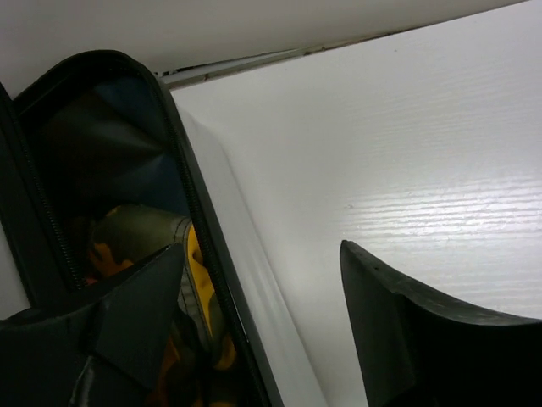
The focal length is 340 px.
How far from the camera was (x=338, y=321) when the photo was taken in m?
0.26

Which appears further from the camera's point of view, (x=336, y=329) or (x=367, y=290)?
(x=336, y=329)

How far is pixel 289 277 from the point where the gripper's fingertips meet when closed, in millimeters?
142

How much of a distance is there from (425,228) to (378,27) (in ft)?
0.59

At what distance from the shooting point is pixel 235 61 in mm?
346

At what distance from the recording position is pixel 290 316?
272 mm

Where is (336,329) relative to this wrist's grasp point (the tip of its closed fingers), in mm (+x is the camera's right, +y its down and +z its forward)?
(57, 77, 109)

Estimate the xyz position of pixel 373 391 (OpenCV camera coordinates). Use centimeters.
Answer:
(3.2, 5.8, 10.3)

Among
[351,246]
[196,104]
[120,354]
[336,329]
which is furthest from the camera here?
[196,104]

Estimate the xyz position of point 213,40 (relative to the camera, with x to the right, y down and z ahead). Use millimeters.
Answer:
(-53, -156, 323)

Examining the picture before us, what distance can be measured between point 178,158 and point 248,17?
0.610 feet

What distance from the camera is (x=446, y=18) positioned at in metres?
0.29

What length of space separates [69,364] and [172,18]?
1.004ft

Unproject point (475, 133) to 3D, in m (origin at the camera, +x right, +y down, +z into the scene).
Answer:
(0.163, -0.055, 0.265)

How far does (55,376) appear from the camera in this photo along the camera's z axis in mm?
65

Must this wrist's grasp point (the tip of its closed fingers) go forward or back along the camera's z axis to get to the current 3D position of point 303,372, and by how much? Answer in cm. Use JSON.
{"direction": "forward", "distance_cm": 10.0}

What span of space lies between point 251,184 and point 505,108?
0.22 meters

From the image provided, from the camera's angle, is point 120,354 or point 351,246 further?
point 351,246

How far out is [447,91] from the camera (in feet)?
0.92

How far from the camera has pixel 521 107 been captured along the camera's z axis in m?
0.26

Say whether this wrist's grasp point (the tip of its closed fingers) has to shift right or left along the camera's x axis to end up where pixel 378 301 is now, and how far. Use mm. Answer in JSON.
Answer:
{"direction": "right", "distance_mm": 37}

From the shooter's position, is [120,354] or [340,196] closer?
[120,354]

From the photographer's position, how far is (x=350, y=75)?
0.31 meters

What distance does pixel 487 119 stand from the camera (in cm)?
26.4

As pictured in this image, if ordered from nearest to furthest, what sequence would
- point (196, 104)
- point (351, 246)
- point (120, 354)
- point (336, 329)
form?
point (120, 354)
point (351, 246)
point (336, 329)
point (196, 104)

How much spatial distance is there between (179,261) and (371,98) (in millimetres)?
235

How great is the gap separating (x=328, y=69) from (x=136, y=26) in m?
0.18
